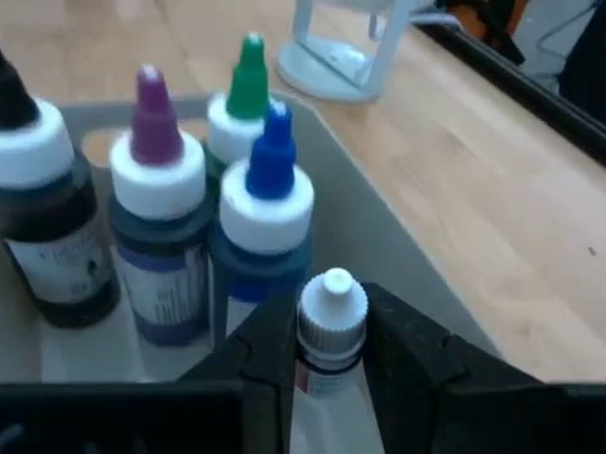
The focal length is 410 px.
[request] Identify whichever of the small white-capped bottle @ (x=328, y=331) and the surface at (x=241, y=129) lies farther from the camera.
[reply] surface at (x=241, y=129)
[request] How far from the camera would you say the surface at (x=523, y=322) is, in m? Leave out the unit.
[reply] 0.225
[request] Measure the straight-line distance from the surface at (x=29, y=54) to the small white-capped bottle @ (x=328, y=331). Give it in m. Leave out the unit.
[reply] 0.369
[request] Say which is nearer to the lens: the surface at (x=378, y=179) or the surface at (x=48, y=245).
[reply] surface at (x=48, y=245)
[request] Which one is more distant from the lens: the surface at (x=32, y=318) or the surface at (x=29, y=54)?
[reply] surface at (x=29, y=54)
[request] Tell me how far into the scene the surface at (x=216, y=35) sits, measured from the camera. Give it in m. Leave out the unit.
[reply] 0.405
